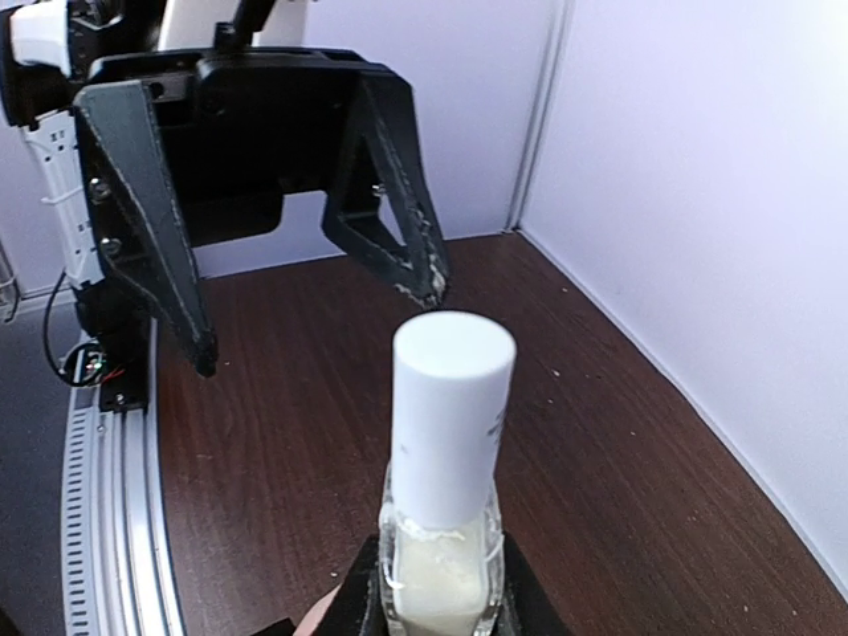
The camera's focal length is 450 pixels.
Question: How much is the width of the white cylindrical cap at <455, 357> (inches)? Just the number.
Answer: 0.6

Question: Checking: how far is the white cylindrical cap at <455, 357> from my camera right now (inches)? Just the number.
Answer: 2.2

